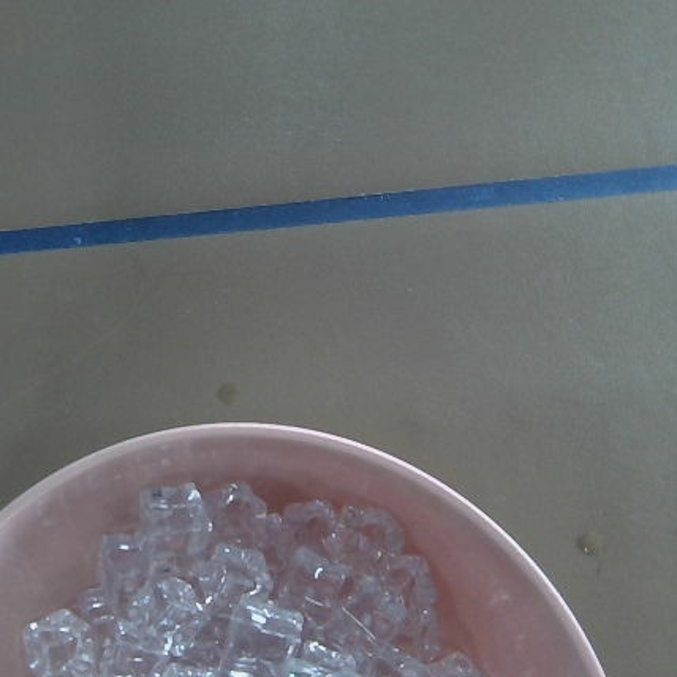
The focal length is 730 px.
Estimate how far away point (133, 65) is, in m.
0.32
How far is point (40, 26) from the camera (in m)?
0.32
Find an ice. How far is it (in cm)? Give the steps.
Position in the image: (264, 631)
Edge pixels: (229, 640), (286, 659)
Span in the image = sqrt((286 - 229)**2 + (659 - 640)**2) = 60 px
Real span ~ 2.0 cm
Depth = focal length * real span / span in the image = 730 * 2.0 / 60 = 24.3 cm
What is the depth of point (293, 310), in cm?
30.3
